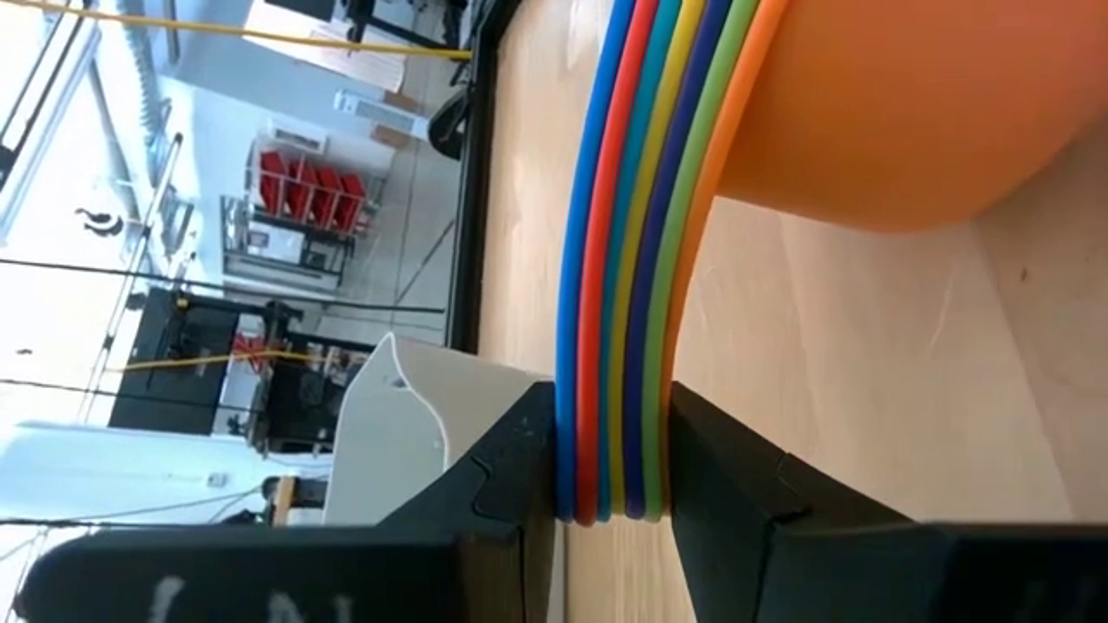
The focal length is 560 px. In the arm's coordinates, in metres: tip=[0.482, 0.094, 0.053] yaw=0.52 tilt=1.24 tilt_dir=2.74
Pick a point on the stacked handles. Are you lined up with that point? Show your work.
Stacked handles: pixel (617, 468)
Going straight down, the gripper lands at: (828, 455)
Gap right in the image: about 0.014 m (as if seen from straight overhead; perspective puts the point's pixel left of the landing spot)
Gap up in the image: about -0.015 m
Image right, in the arm's axes = (cos(yaw), sin(yaw)) = (cos(0.52), sin(0.52)) = (0.868, 0.497)
Image up, in the arm's axes = (-sin(yaw), cos(yaw)) = (-0.497, 0.868)
Move = gap right * image right + gap up * image up = 0.014 * (0.868, 0.497) + (-0.015) * (-0.497, 0.868) = (0.020, -0.006) m
Target = tip + move = (0.482, 0.094) + (0.020, -0.006) = (0.502, 0.088) m
Length of the move = sqrt(0.020^2 + (-0.006)^2) = 0.021 m
Lined up (within 0.02 m)? 0.021 >= 0.02, so no
